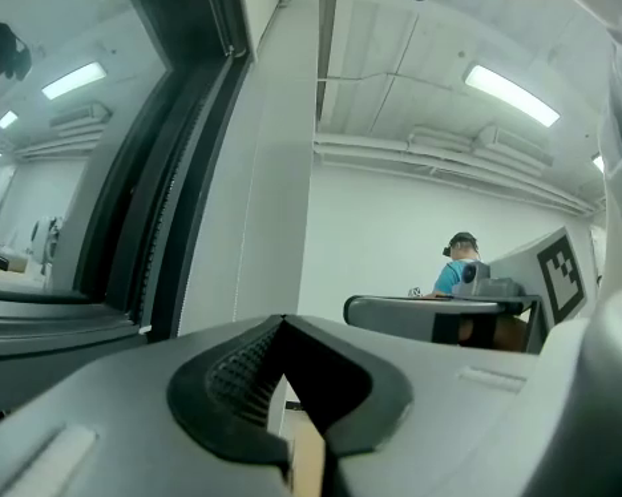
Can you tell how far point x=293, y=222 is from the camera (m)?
It's about 0.401 metres away.

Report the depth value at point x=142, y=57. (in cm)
I'd say 25.0 centimetres.

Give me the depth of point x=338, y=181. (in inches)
Looks like 85.4 inches.

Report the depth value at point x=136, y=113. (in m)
It's about 0.326 metres away.

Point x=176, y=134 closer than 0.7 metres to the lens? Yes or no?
Yes

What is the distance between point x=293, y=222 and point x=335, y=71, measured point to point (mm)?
It comes to 1516 millimetres.

